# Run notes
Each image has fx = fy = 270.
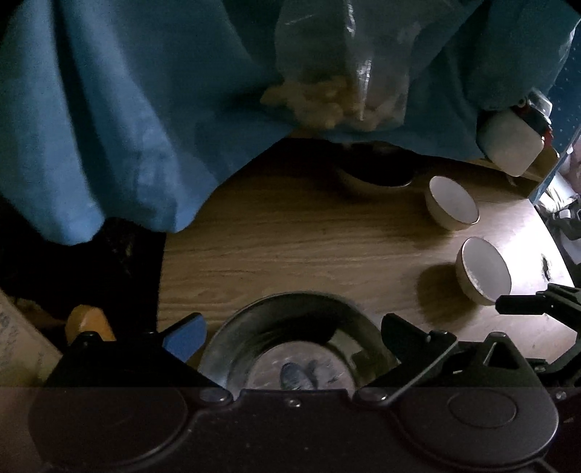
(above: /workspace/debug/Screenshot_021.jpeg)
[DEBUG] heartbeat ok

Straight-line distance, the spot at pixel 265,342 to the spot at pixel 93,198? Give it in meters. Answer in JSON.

{"result_m": 0.17}

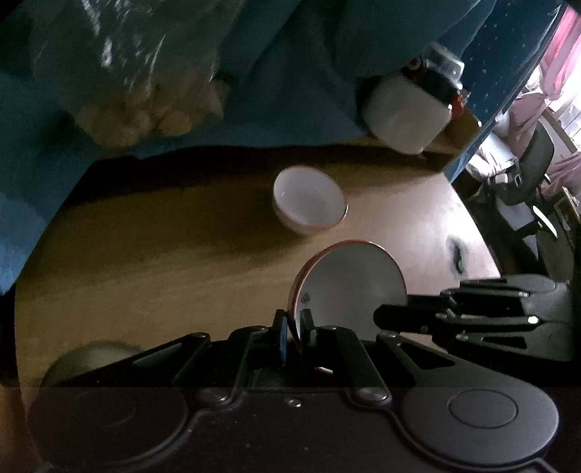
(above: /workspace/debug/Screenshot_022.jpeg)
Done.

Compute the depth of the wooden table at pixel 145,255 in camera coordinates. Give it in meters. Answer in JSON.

{"result_m": 0.24}

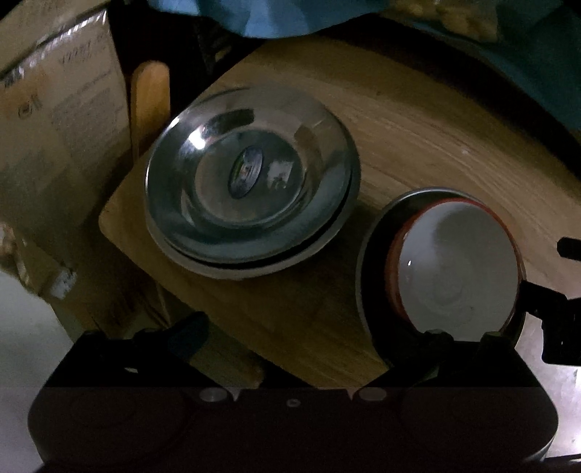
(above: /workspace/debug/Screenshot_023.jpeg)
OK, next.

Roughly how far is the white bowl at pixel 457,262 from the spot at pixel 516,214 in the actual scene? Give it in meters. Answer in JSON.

{"result_m": 0.14}

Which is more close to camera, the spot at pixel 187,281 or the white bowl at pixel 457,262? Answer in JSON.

{"result": "white bowl at pixel 457,262"}

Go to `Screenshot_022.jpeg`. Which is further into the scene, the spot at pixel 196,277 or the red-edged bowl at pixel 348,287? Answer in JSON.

{"result": "spot at pixel 196,277"}

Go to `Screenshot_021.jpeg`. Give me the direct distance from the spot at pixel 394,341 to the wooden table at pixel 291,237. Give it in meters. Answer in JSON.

{"result_m": 0.19}

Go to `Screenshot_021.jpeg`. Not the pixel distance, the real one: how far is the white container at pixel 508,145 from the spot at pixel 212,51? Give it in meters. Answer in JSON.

{"result_m": 0.40}

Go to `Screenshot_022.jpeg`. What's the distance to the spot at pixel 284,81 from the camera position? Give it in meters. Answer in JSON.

{"result_m": 0.28}

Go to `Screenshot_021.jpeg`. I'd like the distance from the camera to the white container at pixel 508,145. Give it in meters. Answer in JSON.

{"result_m": 0.28}

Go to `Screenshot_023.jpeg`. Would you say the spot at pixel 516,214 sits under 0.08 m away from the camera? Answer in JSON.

{"result": false}

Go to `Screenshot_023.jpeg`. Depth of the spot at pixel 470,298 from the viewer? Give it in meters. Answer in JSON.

{"result_m": 0.13}

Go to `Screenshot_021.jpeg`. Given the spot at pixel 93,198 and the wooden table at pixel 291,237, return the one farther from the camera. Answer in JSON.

{"result": "wooden table at pixel 291,237"}

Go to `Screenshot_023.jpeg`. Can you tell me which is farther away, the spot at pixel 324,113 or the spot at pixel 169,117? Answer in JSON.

{"result": "spot at pixel 169,117"}

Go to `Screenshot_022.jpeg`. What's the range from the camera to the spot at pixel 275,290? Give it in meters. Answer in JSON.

{"result_m": 0.27}

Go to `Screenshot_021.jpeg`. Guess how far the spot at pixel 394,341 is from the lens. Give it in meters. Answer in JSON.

{"result_m": 0.12}

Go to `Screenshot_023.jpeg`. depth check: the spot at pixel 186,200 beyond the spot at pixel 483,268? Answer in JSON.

{"result": true}

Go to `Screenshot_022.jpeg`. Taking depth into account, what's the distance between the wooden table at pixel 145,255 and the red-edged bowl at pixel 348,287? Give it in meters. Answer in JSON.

{"result_m": 0.20}

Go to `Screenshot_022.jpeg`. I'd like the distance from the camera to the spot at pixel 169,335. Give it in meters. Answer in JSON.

{"result_m": 0.22}

